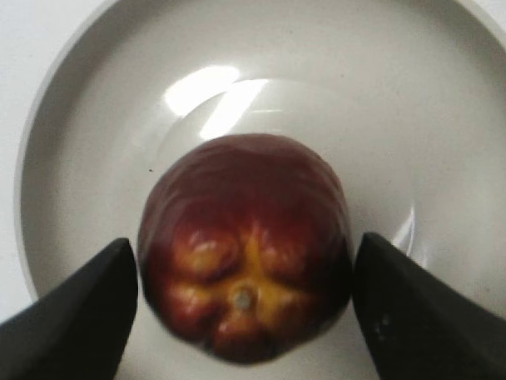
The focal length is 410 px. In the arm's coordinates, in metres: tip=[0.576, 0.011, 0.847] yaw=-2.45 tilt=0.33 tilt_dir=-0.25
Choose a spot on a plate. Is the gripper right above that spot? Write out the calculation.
Plate: at (395, 87)
Where the gripper would land: (246, 269)
Offset right in the image ≈ 0.050 m
Offset up in the image ≈ 0.056 m
Image right, in the arm's axes = (cos(yaw), sin(yaw)) = (cos(-2.45), sin(-2.45)) = (-0.770, -0.638)
Image up, in the arm's axes = (-sin(yaw), cos(yaw)) = (0.638, -0.770)
Move = offset right × image right + offset up × image up = 0.050 × (-0.770, -0.638) + 0.056 × (0.638, -0.770) = (-0.003, -0.075) m
New position = tip + move = (0.576, 0.011) + (-0.003, -0.075) = (0.573, -0.064) m
Length of the move = √((-0.003)² + (-0.075)²) = 0.075 m
Lined up (within 0.02 m)? 0.075 ≥ 0.02, so no
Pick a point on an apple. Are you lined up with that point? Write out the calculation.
Apple: at (244, 241)
Where the gripper would land: (246, 269)
Offset right in the image ≈ 0.004 m
Offset up in the image ≈ 0.016 m
Image right, in the arm's axes = (cos(yaw), sin(yaw)) = (cos(-2.45), sin(-2.45)) = (-0.770, -0.638)
Image up, in the arm's axes = (-sin(yaw), cos(yaw)) = (0.638, -0.770)
Move = offset right × image right + offset up × image up = 0.004 × (-0.770, -0.638) + 0.016 × (0.638, -0.770) = (0.007, -0.015) m
New position = tip + move = (0.576, 0.011) + (0.007, -0.015) = (0.583, -0.004) m
Length of the move = √(0.007² + (-0.015)²) = 0.017 m
Lined up (within 0.02 m)? 0.017 < 0.02, so yes
